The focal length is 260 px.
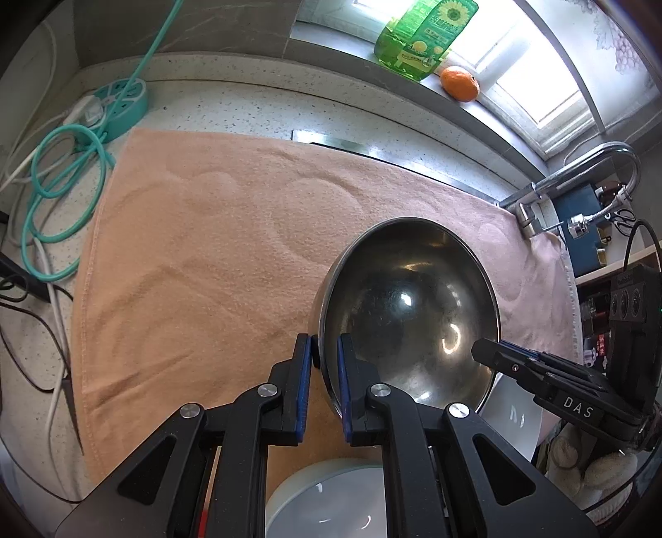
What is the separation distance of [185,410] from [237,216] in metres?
0.156

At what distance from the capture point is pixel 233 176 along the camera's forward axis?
0.651 feet

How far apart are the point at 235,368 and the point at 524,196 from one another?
0.497 metres

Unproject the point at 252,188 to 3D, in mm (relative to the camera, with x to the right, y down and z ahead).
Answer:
(-63, -73, 201)

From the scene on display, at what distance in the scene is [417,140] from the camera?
37.6 centimetres

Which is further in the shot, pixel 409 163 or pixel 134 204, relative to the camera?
pixel 409 163

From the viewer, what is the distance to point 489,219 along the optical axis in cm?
32.8

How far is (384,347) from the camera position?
16.4 cm

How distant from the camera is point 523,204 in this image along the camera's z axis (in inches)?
13.57

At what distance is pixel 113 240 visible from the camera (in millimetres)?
143

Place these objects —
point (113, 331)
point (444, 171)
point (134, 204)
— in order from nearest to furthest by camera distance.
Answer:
point (113, 331)
point (134, 204)
point (444, 171)

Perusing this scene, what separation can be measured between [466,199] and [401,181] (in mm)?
121

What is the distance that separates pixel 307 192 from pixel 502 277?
284 mm

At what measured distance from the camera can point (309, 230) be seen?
208mm

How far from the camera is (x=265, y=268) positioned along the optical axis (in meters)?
0.185

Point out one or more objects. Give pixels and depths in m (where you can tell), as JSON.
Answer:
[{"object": "orange", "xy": [459, 83], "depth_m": 0.295}, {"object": "green soap bottle", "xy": [426, 37]}, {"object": "large steel bowl", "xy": [409, 314], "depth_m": 0.172}, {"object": "teal power strip", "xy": [123, 106]}, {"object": "pale bowl", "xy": [326, 500]}, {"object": "pink towel", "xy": [215, 257], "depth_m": 0.173}]

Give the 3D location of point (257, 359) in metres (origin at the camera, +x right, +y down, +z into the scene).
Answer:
(-0.048, 0.058, 0.165)

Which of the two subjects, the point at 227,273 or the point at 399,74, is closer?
the point at 227,273
